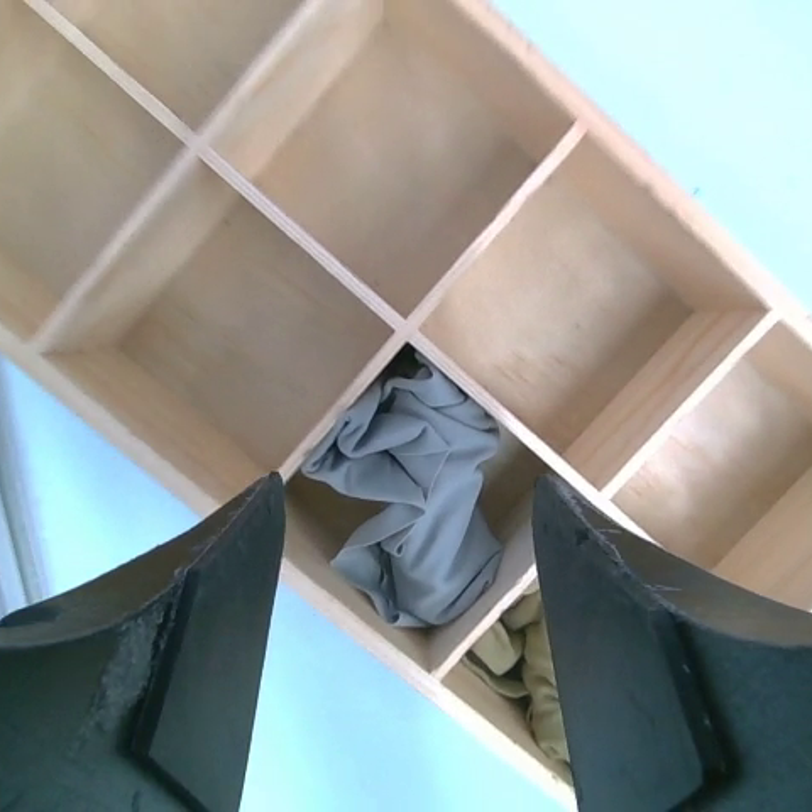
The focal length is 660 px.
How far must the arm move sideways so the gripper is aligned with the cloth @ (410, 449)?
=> 0.1 centimeters right
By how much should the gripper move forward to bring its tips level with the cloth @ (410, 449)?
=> approx. 3.8 centimeters
